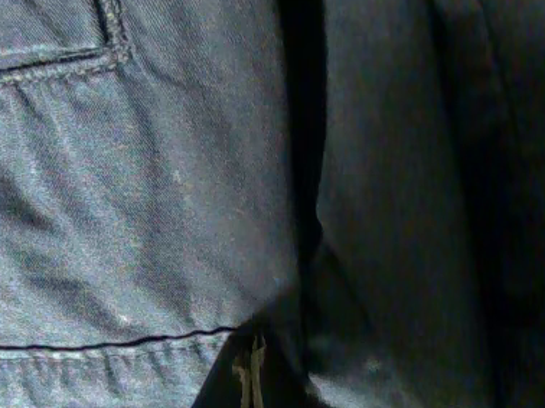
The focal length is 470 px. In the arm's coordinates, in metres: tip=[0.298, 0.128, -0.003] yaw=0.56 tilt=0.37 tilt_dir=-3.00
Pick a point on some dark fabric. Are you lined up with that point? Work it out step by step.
Dark fabric: pixel (7, 173)
Going straight down, the gripper lands at: (263, 344)
Gap right in the image ≈ -0.064 m
Gap up in the image ≈ 0.034 m
Image right, in the arm's axes = (cos(yaw), sin(yaw)) = (cos(0.56), sin(0.56)) = (0.847, 0.531)
Image up, in the arm's axes = (-sin(yaw), cos(yaw)) = (-0.531, 0.847)
Move = gap right * image right + gap up * image up = -0.064 * (0.847, 0.531) + 0.034 * (-0.531, 0.847) = (-0.072, -0.005) m
New position = tip + move = (0.298, 0.128) + (-0.072, -0.005) = (0.226, 0.123) m
Length of the move = sqrt((-0.072)^2 + (-0.005)^2) = 0.072 m
Lined up (within 0.02 m)? 0.072 >= 0.02, so no
